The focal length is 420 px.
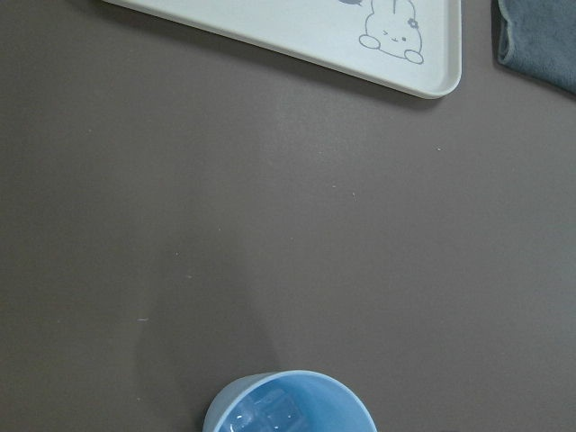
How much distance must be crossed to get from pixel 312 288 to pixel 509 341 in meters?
0.160

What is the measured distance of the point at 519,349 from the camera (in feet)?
1.026

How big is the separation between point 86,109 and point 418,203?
0.777ft

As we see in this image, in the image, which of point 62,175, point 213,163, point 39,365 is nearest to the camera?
point 39,365

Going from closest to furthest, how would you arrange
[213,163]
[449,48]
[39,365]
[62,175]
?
[39,365]
[62,175]
[213,163]
[449,48]

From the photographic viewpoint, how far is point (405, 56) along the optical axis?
343 millimetres

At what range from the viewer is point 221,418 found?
0.550 feet

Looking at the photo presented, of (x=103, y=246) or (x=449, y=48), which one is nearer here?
(x=103, y=246)

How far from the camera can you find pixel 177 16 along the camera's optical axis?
283mm

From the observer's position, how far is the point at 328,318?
273 millimetres

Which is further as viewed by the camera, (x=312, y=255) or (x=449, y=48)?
(x=449, y=48)

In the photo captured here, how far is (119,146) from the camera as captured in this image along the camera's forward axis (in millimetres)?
258

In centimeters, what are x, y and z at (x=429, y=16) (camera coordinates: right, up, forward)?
(12.3, 17.6, 36.3)

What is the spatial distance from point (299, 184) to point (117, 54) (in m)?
0.146

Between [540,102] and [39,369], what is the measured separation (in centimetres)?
43.9

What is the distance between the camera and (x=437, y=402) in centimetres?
28.3

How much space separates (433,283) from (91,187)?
238 mm

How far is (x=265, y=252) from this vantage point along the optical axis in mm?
271

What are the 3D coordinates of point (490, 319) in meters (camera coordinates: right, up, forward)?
(0.151, -0.076, 0.311)

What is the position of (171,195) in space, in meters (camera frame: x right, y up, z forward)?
(-0.073, 0.014, 0.261)

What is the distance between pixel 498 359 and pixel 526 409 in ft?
0.136

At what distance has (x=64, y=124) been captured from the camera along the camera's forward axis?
0.825 ft
